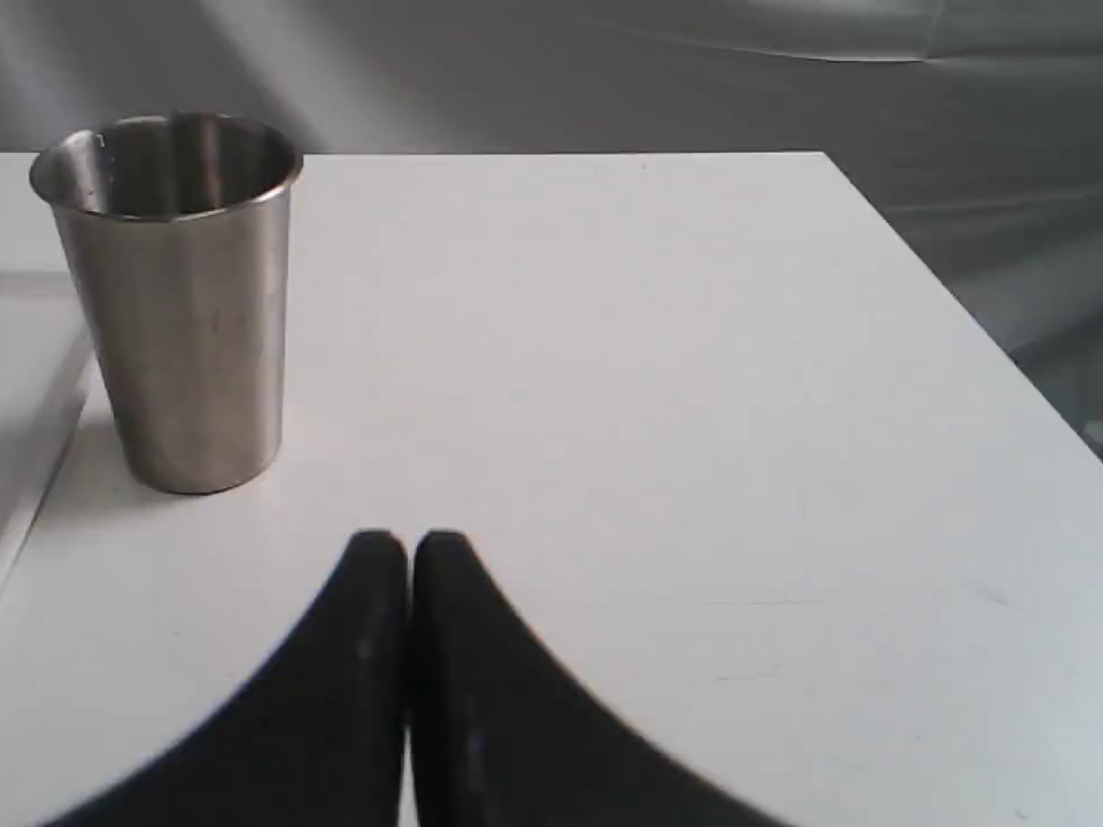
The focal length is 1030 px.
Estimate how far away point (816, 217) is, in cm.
60.9
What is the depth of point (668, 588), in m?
0.350
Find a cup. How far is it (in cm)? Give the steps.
Location: (166, 187)
Endpoints: (147, 116), (268, 465)
Apparent size = √((268 - 147)² + (465 - 116)²) = 369 px
Physical size ≈ 13.6 cm
Depth = focal length × physical size / apparent size = 1030 × 13.6 / 369 = 38.0 cm
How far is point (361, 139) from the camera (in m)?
0.921
